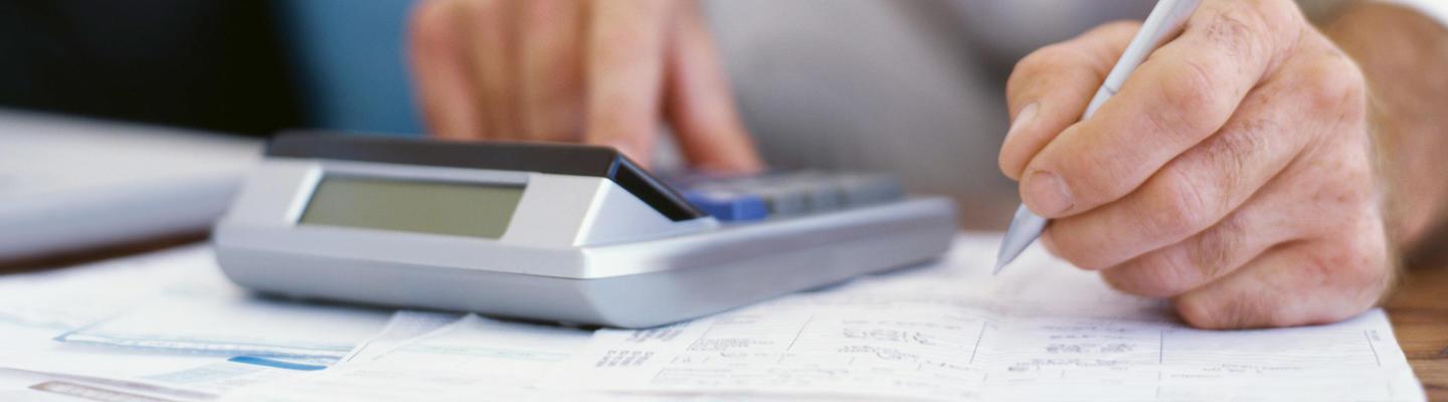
The length of the calculator at (555, 231) is about 0.197 m.
